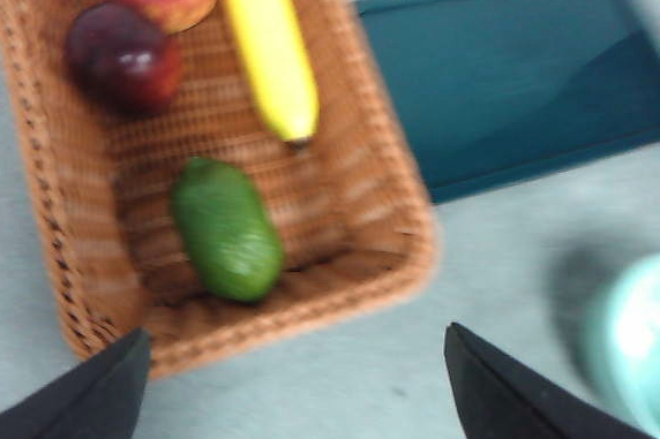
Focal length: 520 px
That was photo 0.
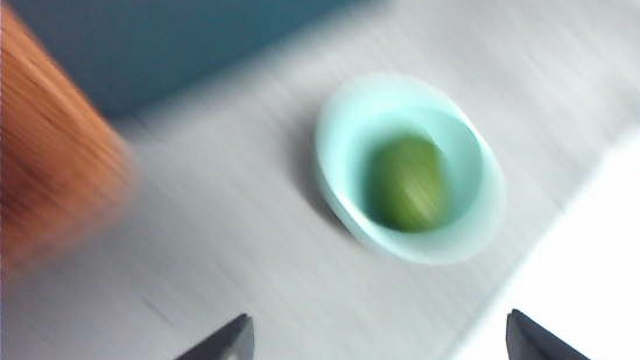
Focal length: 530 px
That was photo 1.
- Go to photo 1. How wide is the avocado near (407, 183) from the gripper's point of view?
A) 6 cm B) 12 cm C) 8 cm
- A
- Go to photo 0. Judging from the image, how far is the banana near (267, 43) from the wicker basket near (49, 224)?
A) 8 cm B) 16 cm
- B
